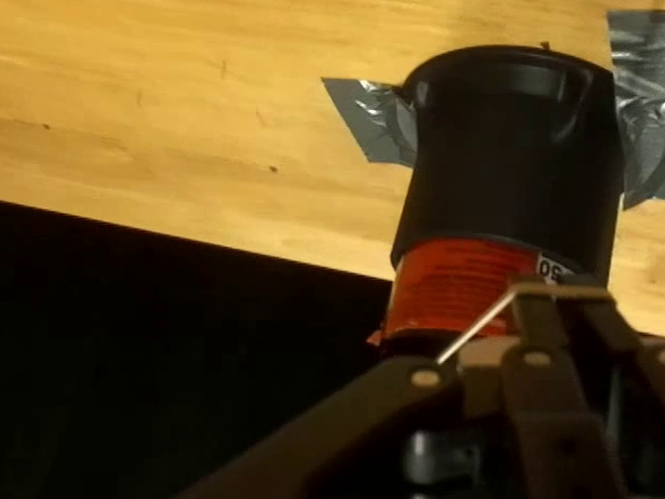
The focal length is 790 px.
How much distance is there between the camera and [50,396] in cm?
80.9

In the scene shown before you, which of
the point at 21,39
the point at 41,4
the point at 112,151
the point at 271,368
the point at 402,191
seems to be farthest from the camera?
the point at 271,368

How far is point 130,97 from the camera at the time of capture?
1.280ft

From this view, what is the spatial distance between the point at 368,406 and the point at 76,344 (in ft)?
2.480

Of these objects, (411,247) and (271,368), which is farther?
(271,368)

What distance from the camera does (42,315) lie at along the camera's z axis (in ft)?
2.769

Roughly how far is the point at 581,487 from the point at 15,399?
813 millimetres

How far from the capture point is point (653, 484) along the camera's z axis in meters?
0.121

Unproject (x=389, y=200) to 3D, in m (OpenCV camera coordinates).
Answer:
(0.031, -0.026, 0.419)

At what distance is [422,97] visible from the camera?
29.6 cm

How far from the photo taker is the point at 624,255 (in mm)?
398

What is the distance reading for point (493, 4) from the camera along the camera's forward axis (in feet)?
0.811

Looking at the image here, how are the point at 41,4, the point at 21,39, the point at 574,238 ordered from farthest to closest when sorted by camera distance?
the point at 21,39 > the point at 41,4 > the point at 574,238

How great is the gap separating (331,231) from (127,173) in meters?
0.128

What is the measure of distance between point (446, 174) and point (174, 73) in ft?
0.483

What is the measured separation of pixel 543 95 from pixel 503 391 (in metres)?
0.173

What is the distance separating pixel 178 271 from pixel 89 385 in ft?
0.445

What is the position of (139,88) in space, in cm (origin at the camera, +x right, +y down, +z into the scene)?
(-8.9, -7.5, 37.7)

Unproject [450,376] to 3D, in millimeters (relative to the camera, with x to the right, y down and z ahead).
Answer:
(18, 19, 121)

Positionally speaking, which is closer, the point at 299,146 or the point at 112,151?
the point at 299,146

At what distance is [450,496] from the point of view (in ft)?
0.400

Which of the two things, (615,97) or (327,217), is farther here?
(327,217)

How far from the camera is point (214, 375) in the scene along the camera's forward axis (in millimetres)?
768
